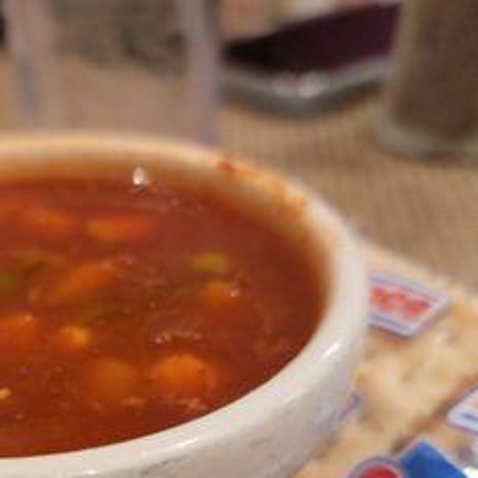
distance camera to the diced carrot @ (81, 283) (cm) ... 28.2
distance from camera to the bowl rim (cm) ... 23.0
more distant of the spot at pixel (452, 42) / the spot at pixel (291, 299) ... spot at pixel (452, 42)
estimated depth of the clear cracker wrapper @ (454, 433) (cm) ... 28.6
